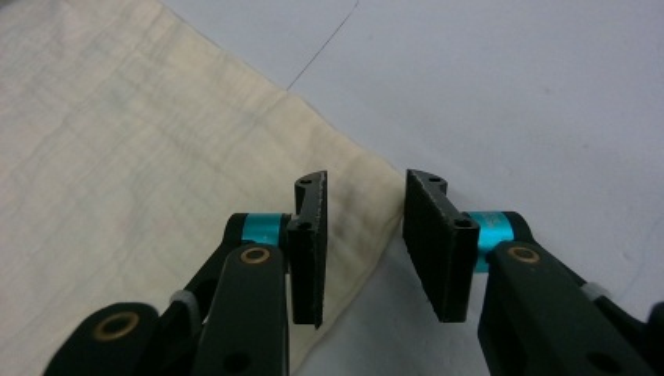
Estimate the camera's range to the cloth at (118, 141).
I'd say 15.1 cm.
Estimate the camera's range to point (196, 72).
I'd say 15.7 cm.
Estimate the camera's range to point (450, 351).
I'd say 9.5 cm.
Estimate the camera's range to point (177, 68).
I'd say 16.1 cm.
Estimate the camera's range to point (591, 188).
I'd say 10.3 cm.
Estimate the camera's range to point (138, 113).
I'd say 15.5 cm.
